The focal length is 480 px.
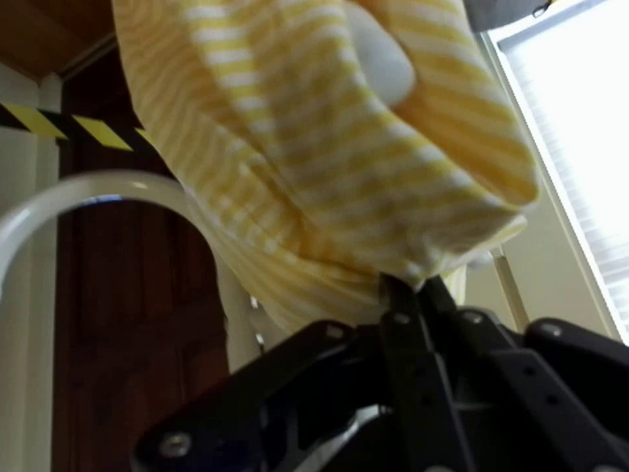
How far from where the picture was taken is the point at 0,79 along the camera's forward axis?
1645 millimetres

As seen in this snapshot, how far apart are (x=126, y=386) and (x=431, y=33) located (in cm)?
132.0

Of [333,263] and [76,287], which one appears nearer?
[333,263]

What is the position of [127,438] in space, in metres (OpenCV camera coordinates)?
(-0.471, 0.510, 1.221)

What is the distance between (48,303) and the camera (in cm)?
145.8

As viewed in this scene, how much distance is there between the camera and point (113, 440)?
124.1 cm

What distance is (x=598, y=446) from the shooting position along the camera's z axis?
0.073m

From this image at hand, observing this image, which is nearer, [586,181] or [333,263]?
[333,263]

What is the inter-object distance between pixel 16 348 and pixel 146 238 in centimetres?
49.3

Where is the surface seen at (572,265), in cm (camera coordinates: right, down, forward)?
(46.2, 5.3, 84.8)

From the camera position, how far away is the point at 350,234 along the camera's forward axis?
0.137 meters

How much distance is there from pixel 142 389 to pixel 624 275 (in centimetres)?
110.5

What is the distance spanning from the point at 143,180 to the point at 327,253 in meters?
0.153

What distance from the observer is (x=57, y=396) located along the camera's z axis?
1.365 meters

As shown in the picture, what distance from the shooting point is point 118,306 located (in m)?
1.343

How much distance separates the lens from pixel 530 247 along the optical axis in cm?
89.2

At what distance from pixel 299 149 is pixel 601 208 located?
90.4cm

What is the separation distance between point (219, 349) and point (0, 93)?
1206 millimetres

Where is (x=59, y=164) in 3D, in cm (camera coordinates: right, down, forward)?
(-86.4, -24.1, 165.1)

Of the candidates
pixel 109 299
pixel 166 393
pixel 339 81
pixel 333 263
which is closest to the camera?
pixel 339 81

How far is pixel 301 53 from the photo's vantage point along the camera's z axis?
0.417ft

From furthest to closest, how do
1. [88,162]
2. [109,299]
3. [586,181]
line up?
[88,162] → [109,299] → [586,181]
